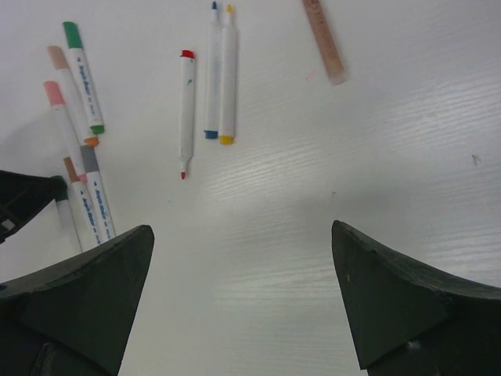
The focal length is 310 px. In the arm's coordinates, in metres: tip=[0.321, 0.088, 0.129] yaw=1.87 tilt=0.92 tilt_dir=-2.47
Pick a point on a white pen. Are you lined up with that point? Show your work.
White pen: pixel (186, 113)
Where the gripper would land if lowered vertically: (303, 210)
Offset right in the image ≈ -0.102 m
Offset up in the image ≈ 0.084 m
Image right, in the arm's axes = (cos(yaw), sin(yaw)) = (cos(1.87), sin(1.87)) = (-0.295, 0.956)
Image up, in the arm's axes = (-sin(yaw), cos(yaw)) = (-0.956, -0.295)
Move = offset right × image right + offset up × image up = -0.102 × (-0.295, 0.956) + 0.084 × (-0.956, -0.295) = (-0.050, -0.122) m
Goal = tip + move = (0.321, 0.088) + (-0.050, -0.122) = (0.271, -0.034) m
Distance to move = √((-0.050)² + (-0.122)²) = 0.132 m
Lined up (within 0.02 m)? 0.132 ≥ 0.02, so no
